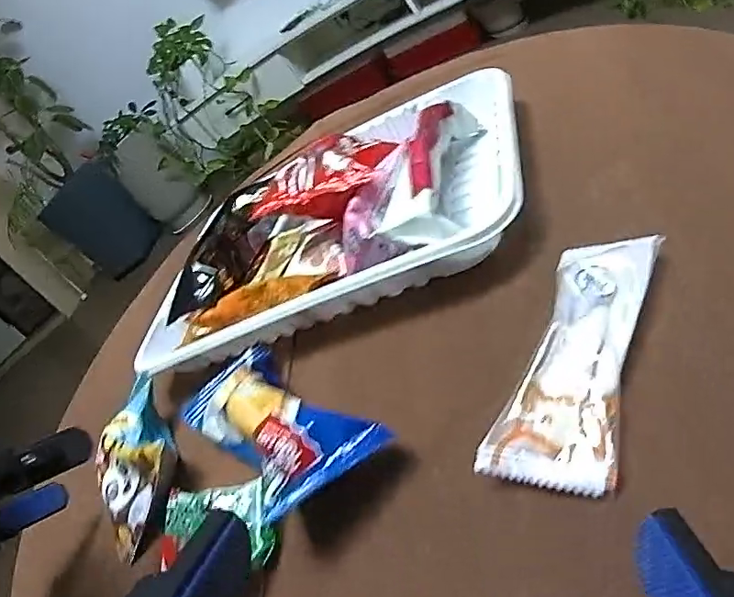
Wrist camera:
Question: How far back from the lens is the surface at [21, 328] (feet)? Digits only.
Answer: 9.6

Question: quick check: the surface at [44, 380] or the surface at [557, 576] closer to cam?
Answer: surface at [557, 576]

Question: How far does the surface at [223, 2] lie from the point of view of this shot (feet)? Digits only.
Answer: 6.5

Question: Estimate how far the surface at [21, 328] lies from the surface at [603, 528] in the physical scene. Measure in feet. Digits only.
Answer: 11.5

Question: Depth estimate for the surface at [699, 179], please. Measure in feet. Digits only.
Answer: 0.7

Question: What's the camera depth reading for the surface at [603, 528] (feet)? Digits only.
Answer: 0.5

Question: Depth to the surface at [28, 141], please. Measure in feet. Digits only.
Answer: 6.9

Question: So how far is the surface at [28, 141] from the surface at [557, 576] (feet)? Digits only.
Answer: 8.6

